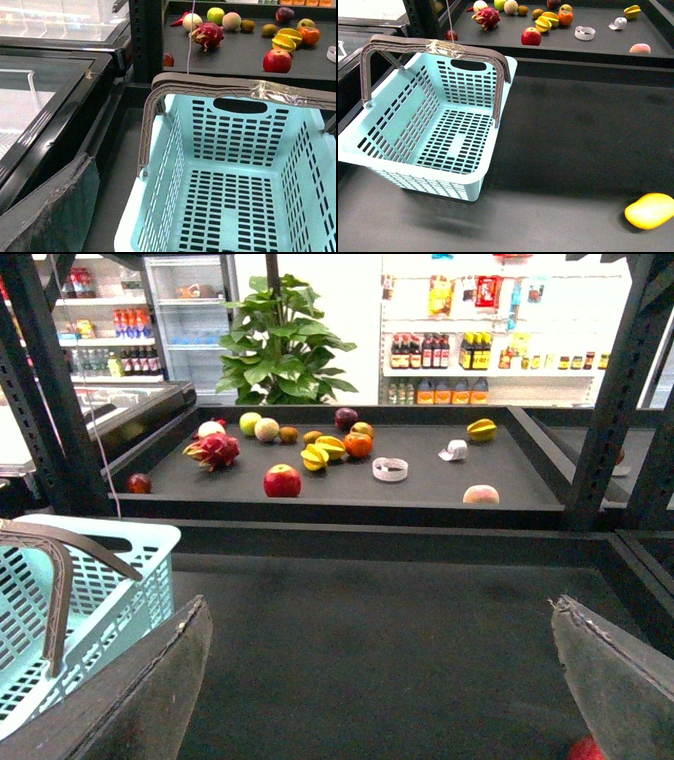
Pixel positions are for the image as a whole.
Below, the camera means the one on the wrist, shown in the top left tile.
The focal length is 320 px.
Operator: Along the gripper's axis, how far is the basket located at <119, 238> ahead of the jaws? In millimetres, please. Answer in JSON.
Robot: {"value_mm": 154}
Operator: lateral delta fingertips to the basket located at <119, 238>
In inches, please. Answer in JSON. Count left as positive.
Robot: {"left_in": 3.6}
